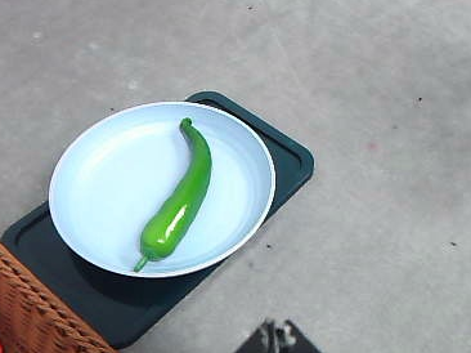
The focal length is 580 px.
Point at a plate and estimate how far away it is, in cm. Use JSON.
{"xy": [117, 173], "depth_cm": 56.9}
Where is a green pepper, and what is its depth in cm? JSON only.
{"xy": [166, 228], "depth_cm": 50.5}
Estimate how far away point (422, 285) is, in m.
0.503
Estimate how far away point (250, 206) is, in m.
0.543
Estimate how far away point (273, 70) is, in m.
0.664
